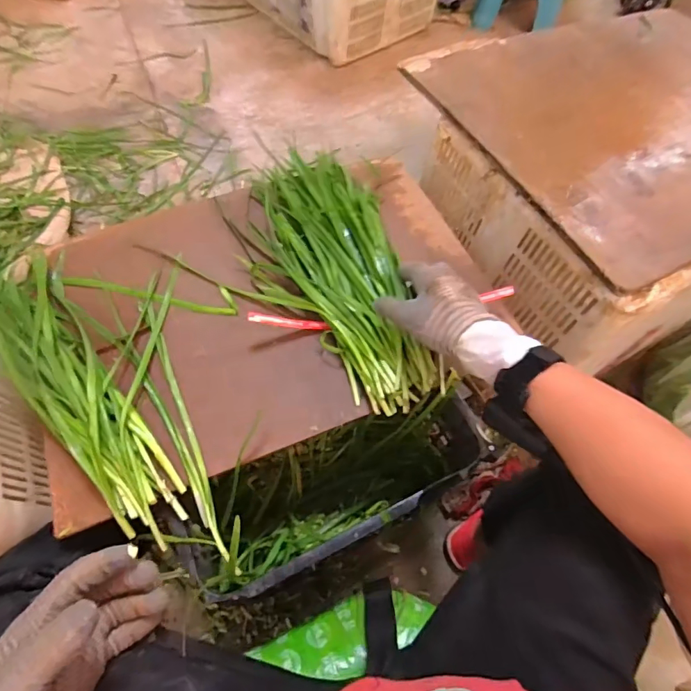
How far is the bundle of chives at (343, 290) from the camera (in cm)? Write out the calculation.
Endpoints: (289, 152), (386, 416)
Physical size ≈ 34.7 cm
Size in the image = √((386 − 289)² + (416 − 152)²) = 281 px
Focal length ≈ 440 px
Distance = focal length × physical size / size in the image = 440 × 34.7 / 281 = 54.3 cm
